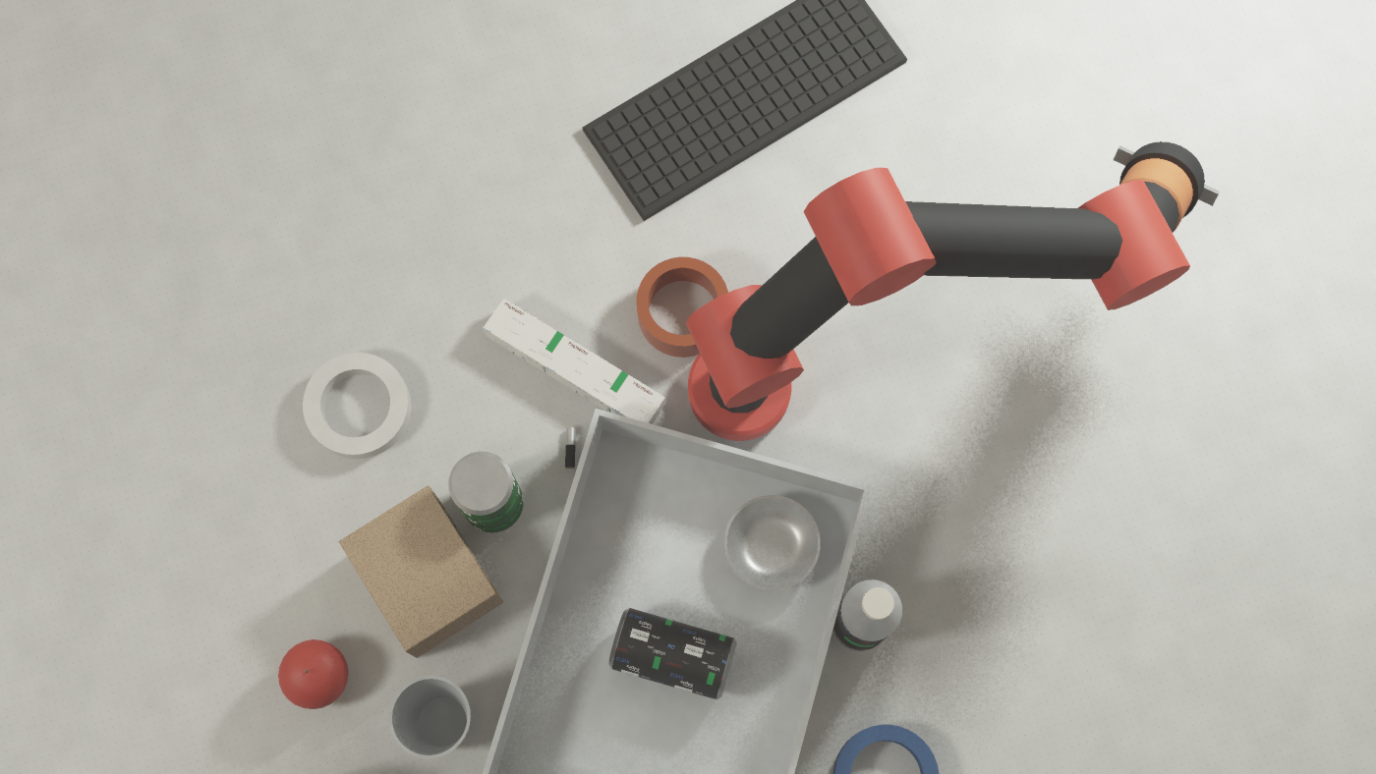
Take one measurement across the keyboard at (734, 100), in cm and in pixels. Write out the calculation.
Real span ~ 35.6 cm
Endpoints: (612, 174), (875, 15)
Apparent span = sqrt((875 - 612)**2 + (174 - 15)**2) = 307 px
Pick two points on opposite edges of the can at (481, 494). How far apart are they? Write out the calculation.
Real span ~ 6.3 cm
Endpoints: (460, 509), (512, 474)
Apparent span = sqrt((512 - 460)**2 + (509 - 474)**2) = 63 px
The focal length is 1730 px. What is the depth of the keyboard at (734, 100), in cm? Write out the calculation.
Depth = focal length * real span / apparent span = 1730 * 35.6 / 307 = 200.6 cm
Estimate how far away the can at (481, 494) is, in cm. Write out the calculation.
Depth = focal length * real span / apparent span = 1730 * 6.3 / 63 = 173.0 cm
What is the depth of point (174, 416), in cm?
189.8
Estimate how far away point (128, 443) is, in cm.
189.1
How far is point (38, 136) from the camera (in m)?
1.98
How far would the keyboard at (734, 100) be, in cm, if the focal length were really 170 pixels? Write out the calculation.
Depth = focal length * real span / apparent span = 170 * 35.6 / 307 = 19.7 cm
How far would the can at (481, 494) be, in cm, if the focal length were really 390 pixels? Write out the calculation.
Depth = focal length * real span / apparent span = 390 * 6.3 / 63 = 39.0 cm
